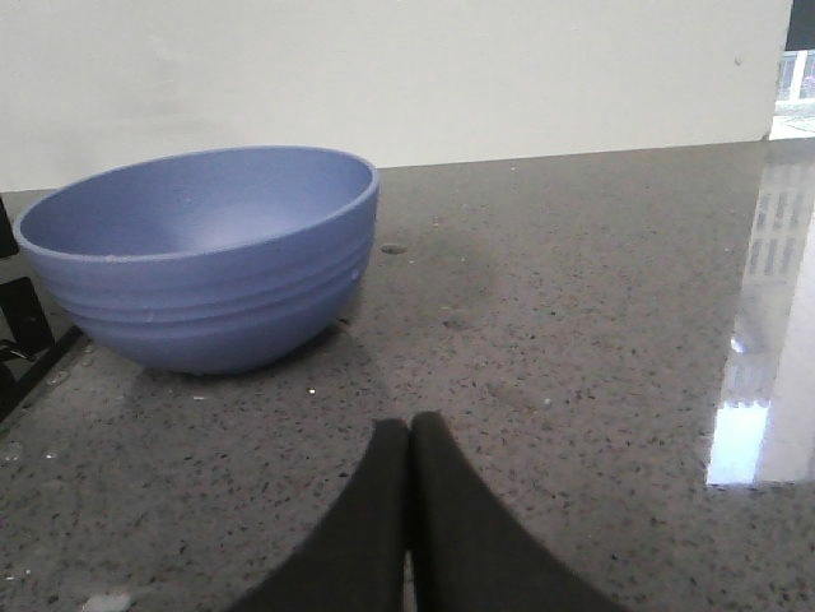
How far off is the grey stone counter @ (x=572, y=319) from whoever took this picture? Around 295 mm.
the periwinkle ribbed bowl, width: Around 121 mm.
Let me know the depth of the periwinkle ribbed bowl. Around 204 mm.
